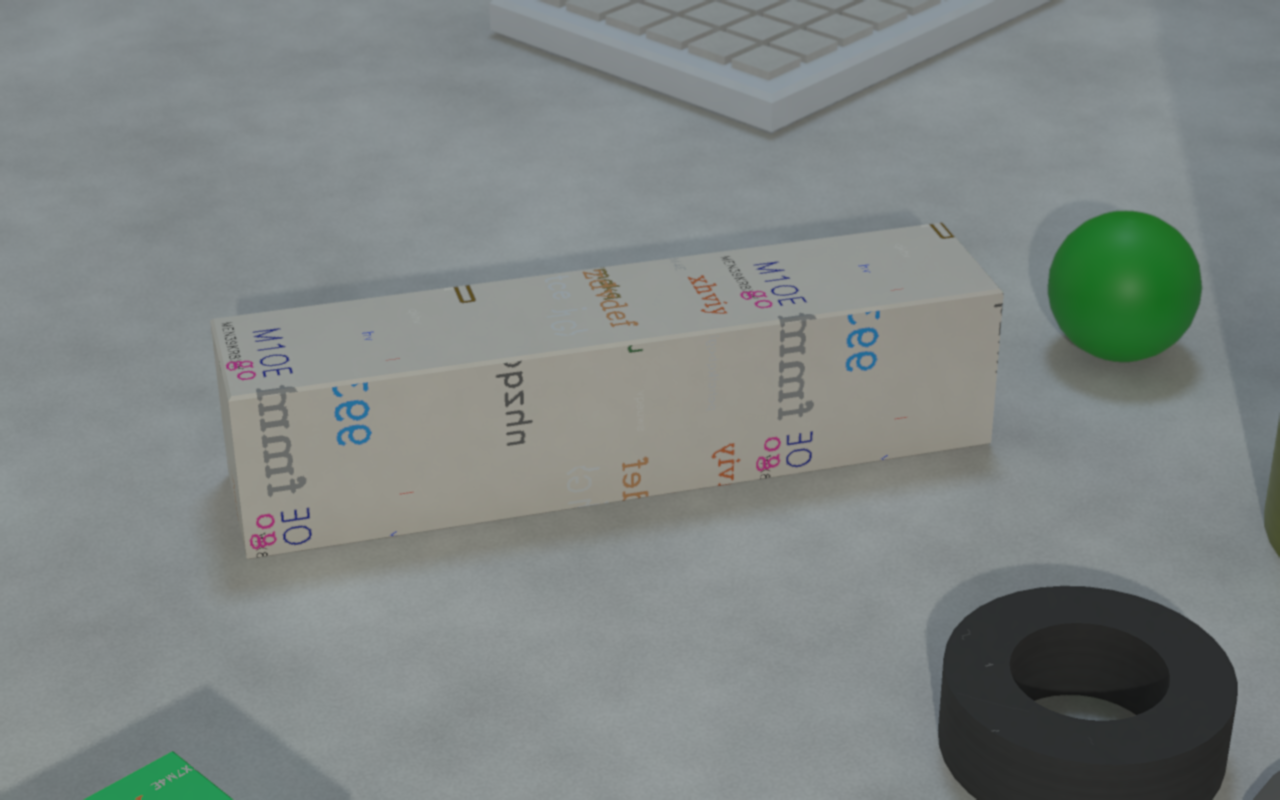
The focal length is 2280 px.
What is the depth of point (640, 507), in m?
0.546
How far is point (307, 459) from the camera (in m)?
0.519
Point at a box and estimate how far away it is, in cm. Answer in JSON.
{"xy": [602, 385], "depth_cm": 53.0}
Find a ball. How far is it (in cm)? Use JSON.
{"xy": [1124, 286], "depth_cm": 57.9}
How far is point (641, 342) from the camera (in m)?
0.527
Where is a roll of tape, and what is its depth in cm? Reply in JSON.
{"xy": [1093, 662], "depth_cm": 47.8}
